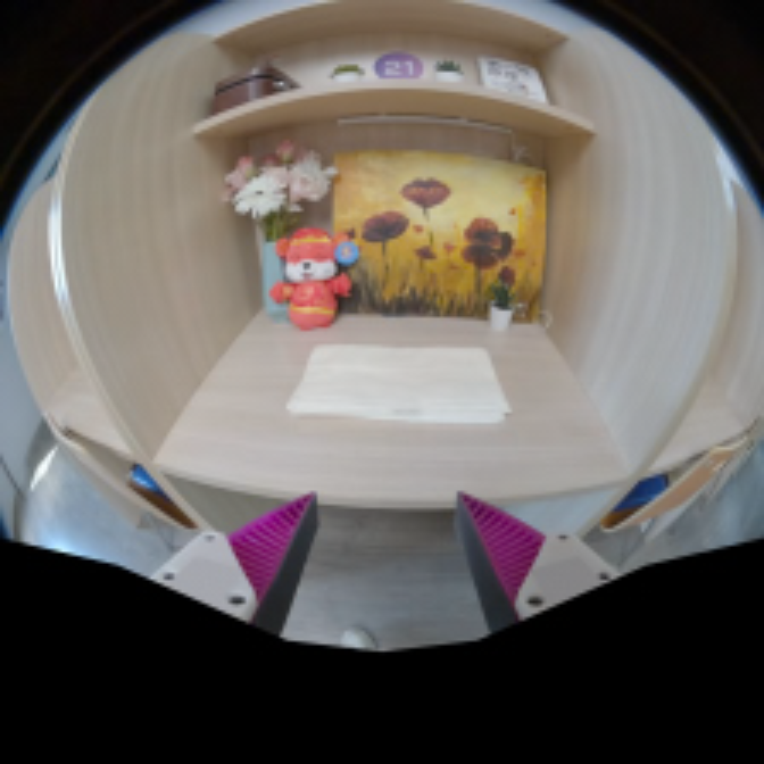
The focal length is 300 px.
Operator: The white towel: how long?
Robot: 33.6 centimeters
